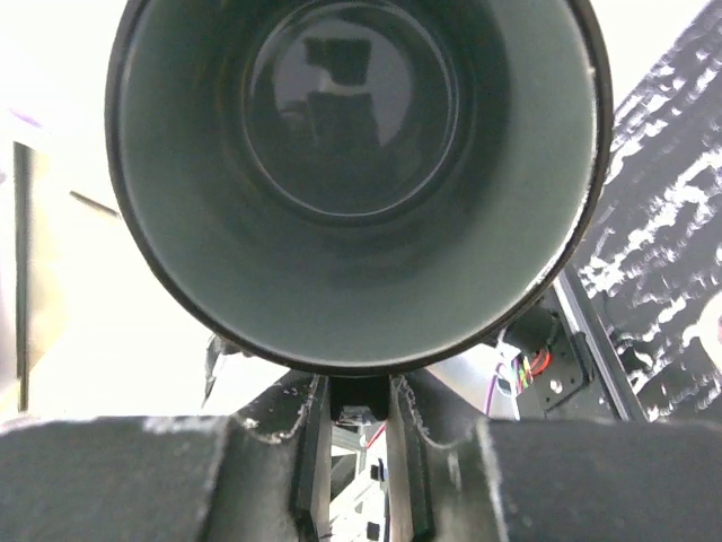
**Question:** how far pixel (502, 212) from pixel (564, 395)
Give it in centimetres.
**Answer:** 45.3 cm

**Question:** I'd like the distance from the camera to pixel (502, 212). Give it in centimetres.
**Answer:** 11.2 cm

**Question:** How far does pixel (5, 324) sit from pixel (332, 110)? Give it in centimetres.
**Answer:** 405.5 cm

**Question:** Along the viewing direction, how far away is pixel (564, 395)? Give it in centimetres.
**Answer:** 49.5 cm

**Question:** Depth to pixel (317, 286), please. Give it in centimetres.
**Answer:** 12.1 cm

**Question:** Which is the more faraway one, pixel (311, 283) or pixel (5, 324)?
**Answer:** Pixel (5, 324)

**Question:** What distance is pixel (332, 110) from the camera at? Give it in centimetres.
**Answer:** 13.3 cm

